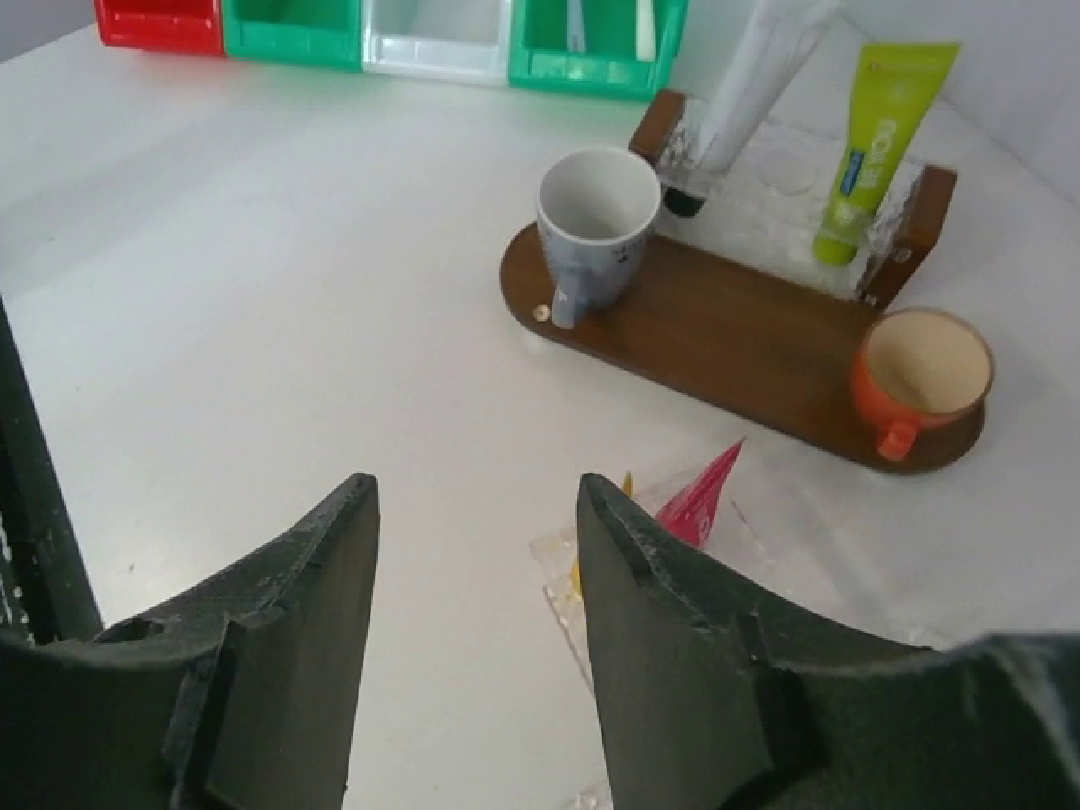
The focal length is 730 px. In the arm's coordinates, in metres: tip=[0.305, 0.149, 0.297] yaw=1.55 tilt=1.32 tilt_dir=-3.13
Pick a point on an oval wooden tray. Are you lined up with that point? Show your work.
Oval wooden tray: at (741, 338)
Going straight down, the gripper lands at: (543, 645)
Error right in the picture ~ 0.132 m
Error up in the picture ~ 0.181 m
Picture right, in the arm's axes = (cos(yaw), sin(yaw)) = (cos(1.55), sin(1.55)) = (0.021, 1.000)
Picture up, in the arm's axes = (-sin(yaw), cos(yaw)) = (-1.000, 0.021)
Move = error right * picture right + error up * picture up = 0.132 * (0.021, 1.000) + 0.181 * (-1.000, 0.021) = (-0.178, 0.136) m
New position = tip + move = (0.305, 0.149) + (-0.178, 0.136) = (0.127, 0.285) m
Length of the move = sqrt((-0.178)**2 + 0.136**2) = 0.224 m
Lined up (within 0.02 m)? 0.224 >= 0.02, so no
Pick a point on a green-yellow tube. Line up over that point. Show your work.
Green-yellow tube: at (900, 71)
Going straight down, the gripper lands at: (543, 645)
Error right in the picture ~ 0.202 m
Error up in the picture ~ 0.266 m
Picture right, in the arm's axes = (cos(yaw), sin(yaw)) = (cos(1.55), sin(1.55)) = (0.021, 1.000)
Picture up, in the arm's axes = (-sin(yaw), cos(yaw)) = (-1.000, 0.021)
Move = error right * picture right + error up * picture up = 0.202 * (0.021, 1.000) + 0.266 * (-1.000, 0.021) = (-0.262, 0.208) m
New position = tip + move = (0.305, 0.149) + (-0.262, 0.208) = (0.043, 0.357) m
Length of the move = sqrt((-0.262)**2 + 0.208**2) = 0.335 m
Lined up already (within 0.02 m)? 0.335 >= 0.02, so no
